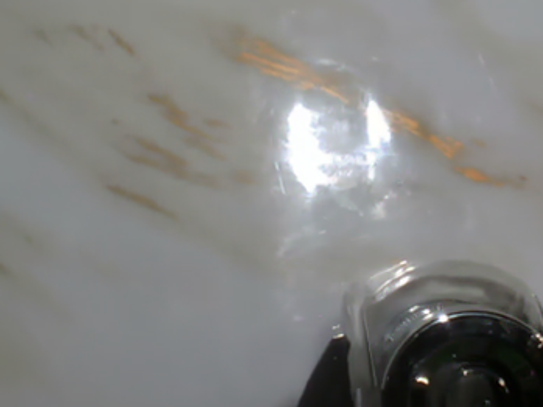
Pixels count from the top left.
- Is the surface at (119, 226) less than 6.5 inches from the camera?
- No.
- Can you tell how far the surface at (525, 299) is from the camera, in inches? Roughly is fine.
- 10 inches.
- How far does the camera sit from the surface at (111, 361), in inches? Roughly is fine.
- 11 inches.
- Estimate the true distance between the surface at (301, 362) and the surface at (198, 69). [inches] Roughly is fine.
- 5 inches.
- How far off is the surface at (479, 379) from whoever took this picture, in inches? Roughly is fine.
- 8 inches.
- Please compute the straight-line distance between the surface at (111, 361) and the surface at (479, 379). [inches] Roughly is fine.
- 6 inches.
- I want to know how far the surface at (198, 69) is from the camera. [inches] Roughly is fine.
- 11 inches.
